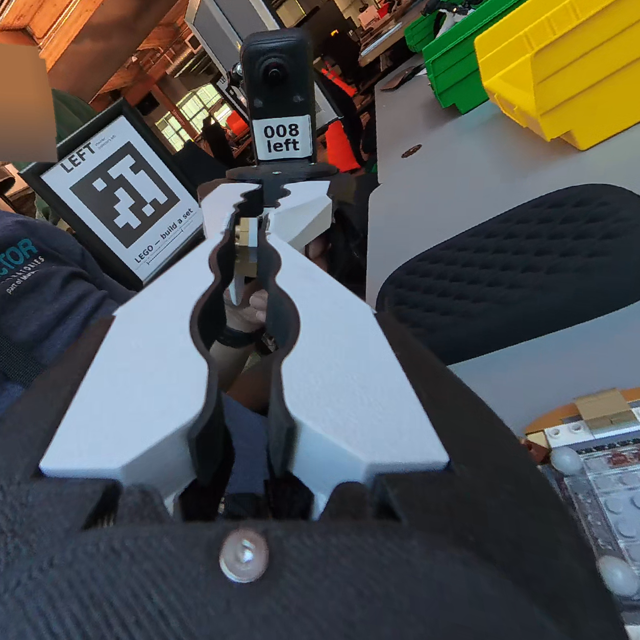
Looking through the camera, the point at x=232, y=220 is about 15.9cm away.
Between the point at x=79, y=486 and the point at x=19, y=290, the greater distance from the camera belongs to the point at x=19, y=290.
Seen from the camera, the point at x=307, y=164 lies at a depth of 27.2cm.
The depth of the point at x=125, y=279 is 74.1cm.
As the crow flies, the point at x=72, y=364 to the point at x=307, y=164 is 23.2cm.
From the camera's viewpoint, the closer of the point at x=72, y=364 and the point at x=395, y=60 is the point at x=72, y=364.
